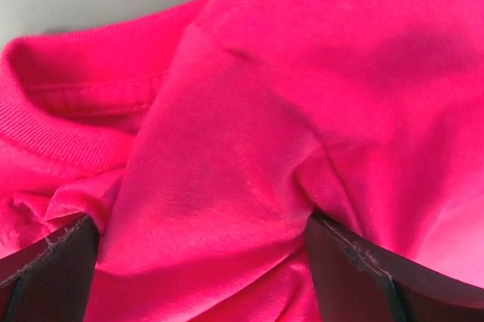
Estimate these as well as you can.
the pink tee forward separation from the fingertips along the gripper's axis (inches) = 0.6
the pink tee left or right of hand = right
